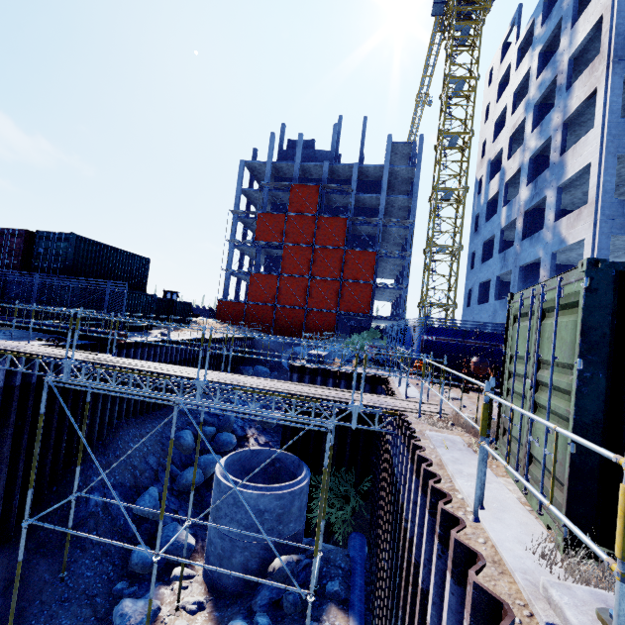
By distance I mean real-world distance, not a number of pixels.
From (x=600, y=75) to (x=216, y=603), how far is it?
2822 cm

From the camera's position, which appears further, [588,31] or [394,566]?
[588,31]

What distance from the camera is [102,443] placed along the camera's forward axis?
13828 mm

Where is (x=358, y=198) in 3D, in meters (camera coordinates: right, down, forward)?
(6.16, -15.46, 42.89)

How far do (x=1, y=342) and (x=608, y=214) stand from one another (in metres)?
25.7

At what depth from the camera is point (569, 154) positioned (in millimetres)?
18260

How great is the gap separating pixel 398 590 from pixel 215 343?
68.0ft

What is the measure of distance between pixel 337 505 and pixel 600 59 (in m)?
25.1

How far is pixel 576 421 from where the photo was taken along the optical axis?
109 inches

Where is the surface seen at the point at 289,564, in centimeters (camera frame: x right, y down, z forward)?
(-69, 765, 965)

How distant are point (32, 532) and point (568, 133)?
34.3m

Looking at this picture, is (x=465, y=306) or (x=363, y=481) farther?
(x=465, y=306)

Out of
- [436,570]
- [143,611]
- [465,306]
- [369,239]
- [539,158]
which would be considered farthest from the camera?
[369,239]

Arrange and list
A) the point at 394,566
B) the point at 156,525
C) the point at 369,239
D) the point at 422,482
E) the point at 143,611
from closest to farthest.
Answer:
the point at 422,482 → the point at 394,566 → the point at 143,611 → the point at 156,525 → the point at 369,239

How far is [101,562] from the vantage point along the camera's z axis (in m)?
10.9

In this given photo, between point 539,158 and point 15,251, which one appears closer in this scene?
point 15,251

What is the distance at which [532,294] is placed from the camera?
4137 mm

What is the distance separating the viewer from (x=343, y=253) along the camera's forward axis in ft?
130

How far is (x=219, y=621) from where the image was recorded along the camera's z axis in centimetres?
892

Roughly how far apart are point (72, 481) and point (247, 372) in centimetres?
1565

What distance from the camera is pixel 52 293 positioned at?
15.3 m

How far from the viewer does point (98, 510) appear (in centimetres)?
1207

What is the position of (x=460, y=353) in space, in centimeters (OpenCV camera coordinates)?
(639, 174, 1373)
